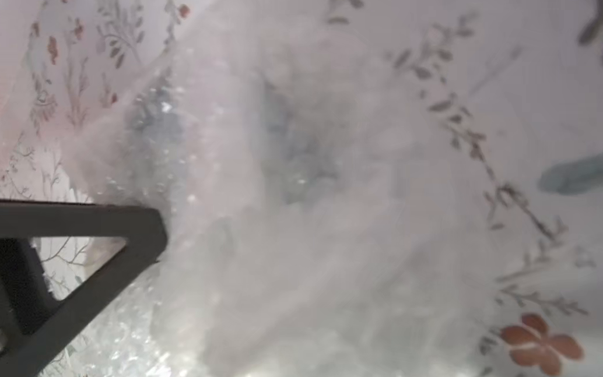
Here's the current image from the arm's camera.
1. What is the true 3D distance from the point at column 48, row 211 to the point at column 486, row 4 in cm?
about 14 cm
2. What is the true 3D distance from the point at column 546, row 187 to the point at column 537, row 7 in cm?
about 4 cm
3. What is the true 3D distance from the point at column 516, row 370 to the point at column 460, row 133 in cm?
about 6 cm
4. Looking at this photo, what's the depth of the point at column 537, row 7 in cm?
about 10 cm
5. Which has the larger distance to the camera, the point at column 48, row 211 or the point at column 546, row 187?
the point at column 48, row 211
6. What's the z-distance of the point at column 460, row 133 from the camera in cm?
about 11 cm
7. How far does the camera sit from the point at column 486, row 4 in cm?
about 10 cm
